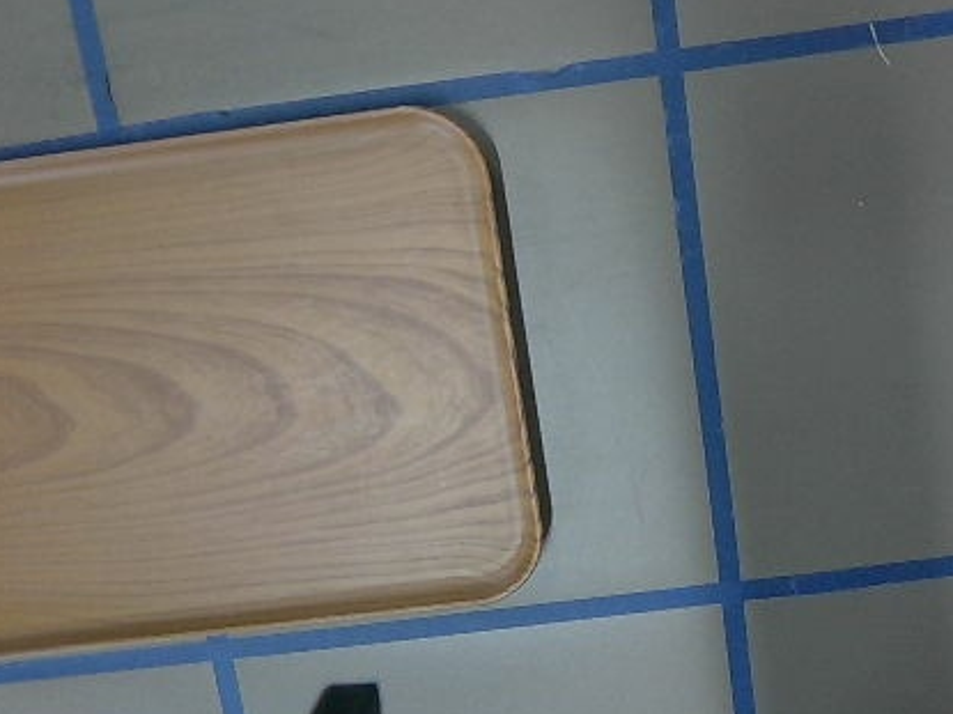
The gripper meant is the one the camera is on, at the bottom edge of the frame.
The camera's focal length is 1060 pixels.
- does the tray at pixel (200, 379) fall within 0.2 m of gripper tips
Reply YES or NO.
- NO
